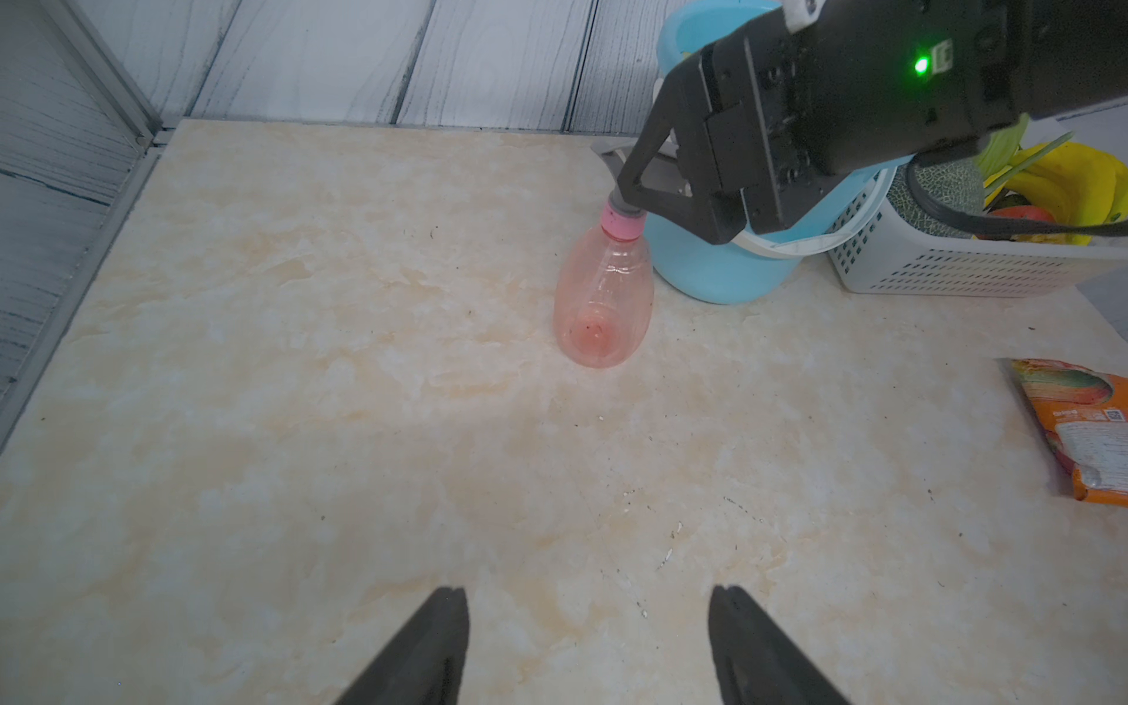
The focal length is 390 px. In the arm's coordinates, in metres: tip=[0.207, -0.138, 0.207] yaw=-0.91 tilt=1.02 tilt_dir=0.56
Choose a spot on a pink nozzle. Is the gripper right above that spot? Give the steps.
Pink nozzle: pixel (620, 226)
Where the gripper would land: (530, 616)
Offset right in the picture: about 0.037 m
Offset up in the picture: about 0.196 m
Picture right, in the arm's axes = (cos(yaw), sin(yaw)) = (cos(-0.91), sin(-0.91)) = (0.614, -0.790)
Picture up, in the arm's axes = (-sin(yaw), cos(yaw)) = (0.790, 0.614)
Move = offset right * picture right + offset up * picture up = 0.037 * (0.614, -0.790) + 0.196 * (0.790, 0.614) = (0.178, 0.091) m
Goal = tip + move = (0.207, -0.138) + (0.178, 0.091) = (0.385, -0.047) m
Length of the move = sqrt(0.178^2 + 0.091^2) = 0.200 m
Lined up (within 0.02 m)? 0.200 >= 0.02, so no
